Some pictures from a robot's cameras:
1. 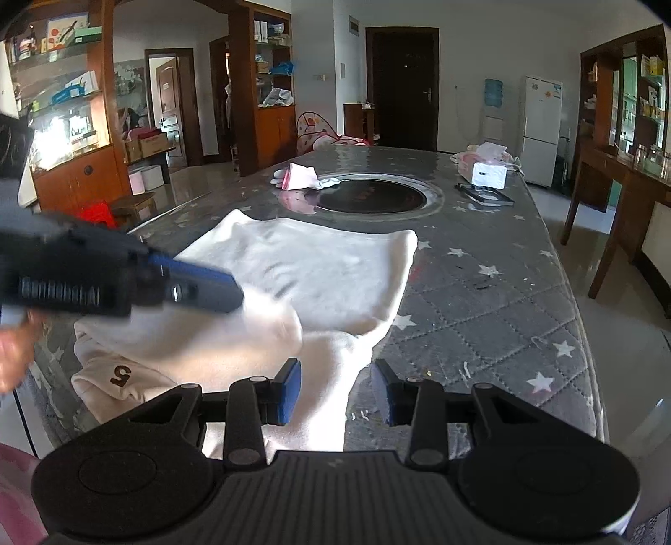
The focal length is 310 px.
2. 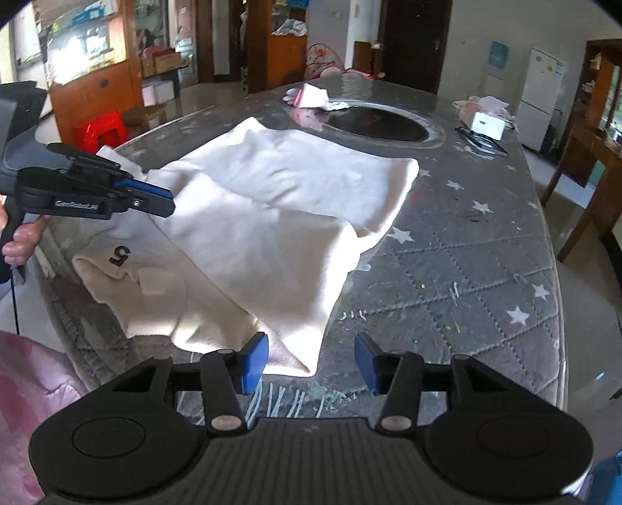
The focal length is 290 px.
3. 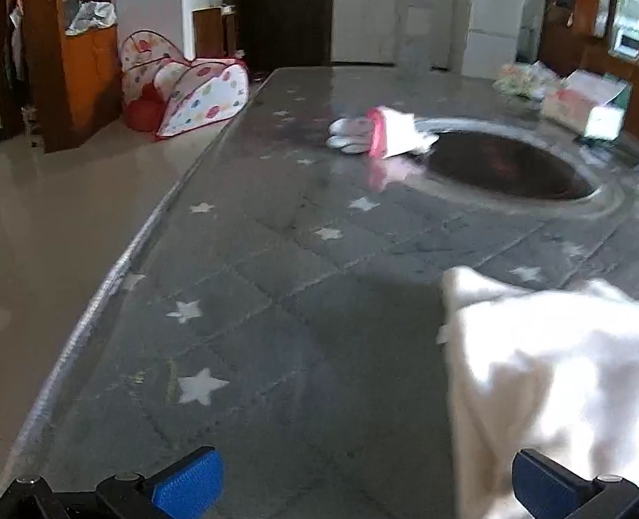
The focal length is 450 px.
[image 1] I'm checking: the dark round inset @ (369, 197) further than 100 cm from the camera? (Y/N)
N
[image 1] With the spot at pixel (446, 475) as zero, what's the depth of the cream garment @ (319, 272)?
The cream garment @ (319, 272) is more remote from the camera than the spot at pixel (446, 475) by 27.8 cm.
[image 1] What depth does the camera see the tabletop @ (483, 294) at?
From the lens, the tabletop @ (483, 294) is about 29.8 cm away.
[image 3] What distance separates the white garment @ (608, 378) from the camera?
In camera coordinates, the white garment @ (608, 378) has a depth of 19.0 cm.
